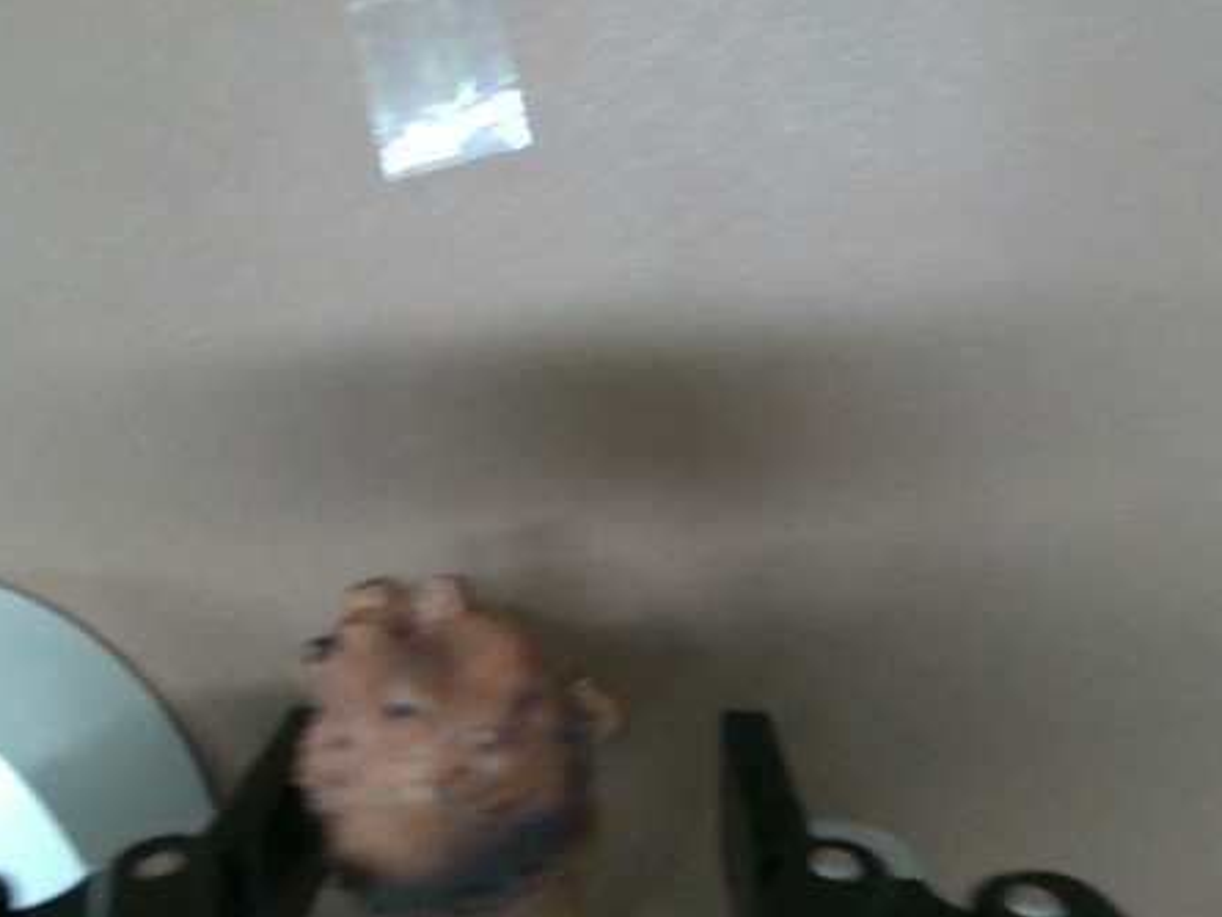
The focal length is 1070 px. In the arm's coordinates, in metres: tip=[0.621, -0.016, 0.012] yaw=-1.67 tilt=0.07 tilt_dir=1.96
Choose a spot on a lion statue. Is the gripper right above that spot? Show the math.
Lion statue: pixel (452, 766)
Spot straight below the gripper: (527, 762)
Gap right in the picture ~ -0.004 m
Gap up in the picture ~ 0.020 m
Picture right, in the arm's axes = (cos(yaw), sin(yaw)) = (cos(-1.67), sin(-1.67)) = (-0.099, -0.995)
Picture up, in the arm's axes = (-sin(yaw), cos(yaw)) = (0.995, -0.099)
Move = gap right * picture right + gap up * picture up = -0.004 * (-0.099, -0.995) + 0.020 * (0.995, -0.099) = (0.020, 0.002) m
Target = tip + move = (0.621, -0.016) + (0.020, 0.002) = (0.641, -0.014) m
Distance to move = sqrt(0.020**2 + 0.002**2) = 0.02010 m
Lined up (within 0.02 m)? 0.02010 >= 0.02, so no
